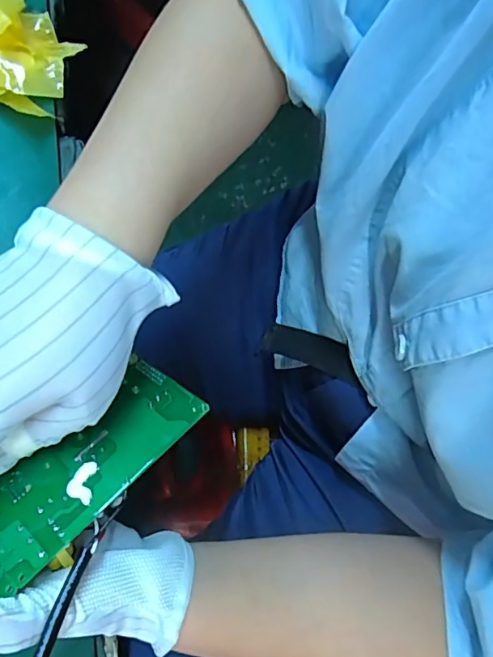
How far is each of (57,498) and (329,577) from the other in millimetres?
164

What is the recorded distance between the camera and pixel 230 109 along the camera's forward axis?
279mm

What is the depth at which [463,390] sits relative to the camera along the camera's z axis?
0.257 m

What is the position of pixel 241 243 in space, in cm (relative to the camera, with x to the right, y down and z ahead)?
(-1.9, -8.0, 54.8)

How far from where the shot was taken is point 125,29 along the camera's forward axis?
49.22 inches

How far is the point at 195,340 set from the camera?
500 millimetres

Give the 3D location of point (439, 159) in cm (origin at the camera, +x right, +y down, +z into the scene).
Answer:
(7.4, -7.0, 26.2)

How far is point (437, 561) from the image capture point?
1.054 feet

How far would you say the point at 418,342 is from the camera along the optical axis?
0.263m

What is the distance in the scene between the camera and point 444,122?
0.869 ft

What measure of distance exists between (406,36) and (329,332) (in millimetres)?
208

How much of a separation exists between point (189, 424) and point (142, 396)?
0.095 ft

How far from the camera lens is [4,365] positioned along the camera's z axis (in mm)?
189

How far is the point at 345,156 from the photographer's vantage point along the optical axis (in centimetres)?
30.6

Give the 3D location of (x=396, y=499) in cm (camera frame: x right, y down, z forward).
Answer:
(9.7, 13.0, 40.7)
